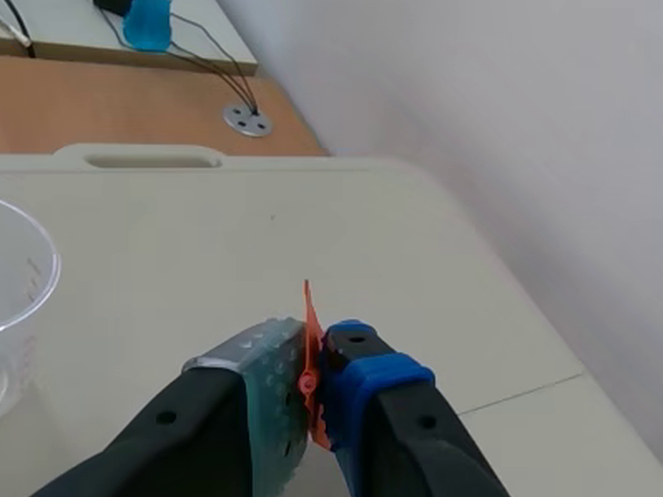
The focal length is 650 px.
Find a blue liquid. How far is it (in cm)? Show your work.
Location: (148, 34)
Edge pixels: (125, 17), (168, 17)
Apparent span = 168 - 125 = 43 px
True span ≈ 6.2 cm
Depth = focal length * true span / apparent span = 650 * 6.2 / 43 = 93.7 cm
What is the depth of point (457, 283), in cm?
53.5
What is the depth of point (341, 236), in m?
0.515
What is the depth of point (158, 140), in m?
0.846
